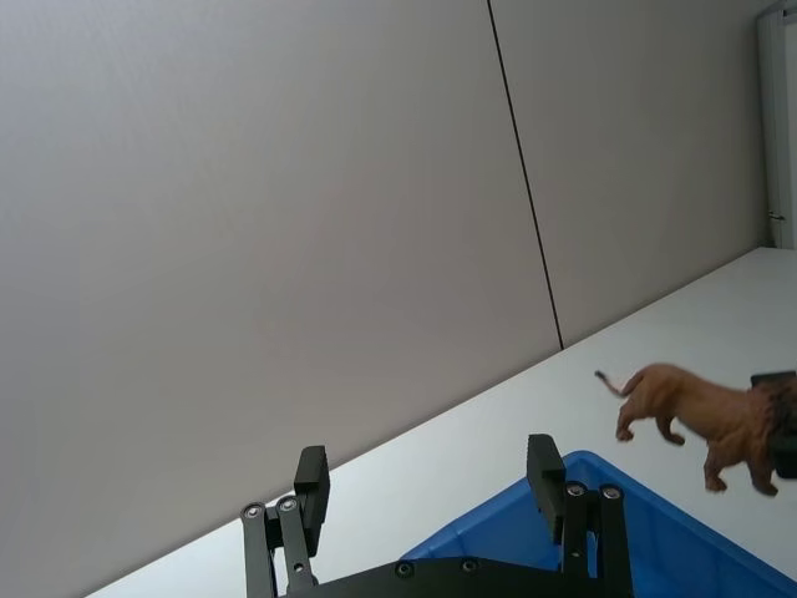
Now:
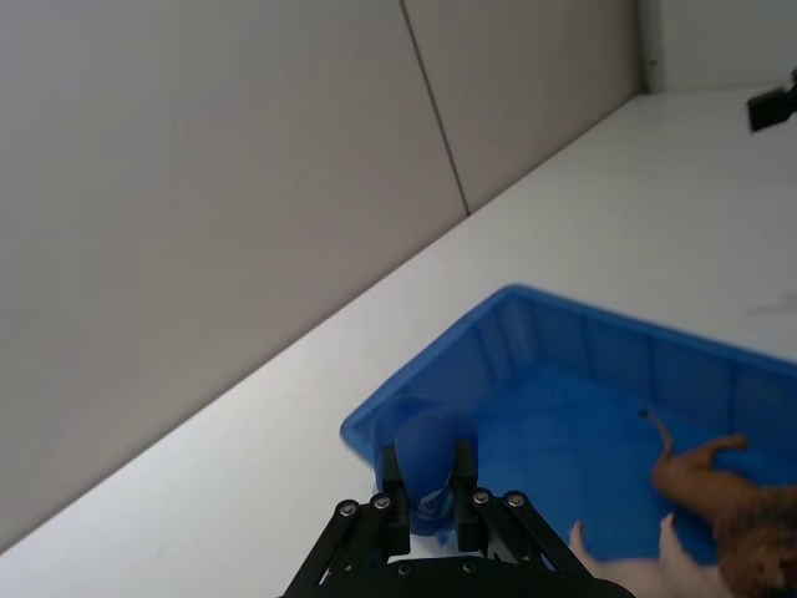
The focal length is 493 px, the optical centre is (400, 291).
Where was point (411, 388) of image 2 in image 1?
[468, 538]
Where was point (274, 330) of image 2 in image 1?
[358, 433]
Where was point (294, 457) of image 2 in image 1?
[351, 570]
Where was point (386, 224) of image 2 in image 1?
[478, 349]
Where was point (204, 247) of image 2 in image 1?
[312, 350]
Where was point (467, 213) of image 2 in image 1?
[561, 347]
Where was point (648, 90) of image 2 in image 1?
[772, 244]
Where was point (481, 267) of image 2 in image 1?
[564, 409]
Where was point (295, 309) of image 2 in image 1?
[380, 416]
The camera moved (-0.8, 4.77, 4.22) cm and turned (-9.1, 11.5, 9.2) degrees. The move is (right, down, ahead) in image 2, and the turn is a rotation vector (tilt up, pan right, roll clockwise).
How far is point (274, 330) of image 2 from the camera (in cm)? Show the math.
In image 1: (358, 433)
Lens distortion: small
With the camera's turn undone = (358, 433) rotated by (9.1, -11.5, -9.2) degrees = (276, 367)
Shift in y = 367 − 330 = 37 px
Pixels from centre = 367 − 291 = 76 px
Depth = (focal length × move down − pixels from centre × move ahead) ÷ shift = (493 × 4.77 − 76 × 4.22) ÷ 37 = (2351.61 − 320.72) ÷ 37 = 2030.89 ÷ 37 = 54.9 cm
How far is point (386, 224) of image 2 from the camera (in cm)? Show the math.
In image 1: (478, 349)
Lens distortion: small
With the camera's turn undone = (478, 349) rotated by (9.1, -11.5, -9.2) degrees = (380, 265)
Shift in y = 265 − 224 = 41 px
Pixels from centre = 265 − 291 = -26 px
Depth = (focal length × move down − pixels from centre × move ahead) ÷ shift = (493 × 4.77 − (-26) × 4.22) ÷ 41 = (2351.61 − (-109.72)) ÷ 41 = 2461.33 ÷ 41 = 60.0 cm
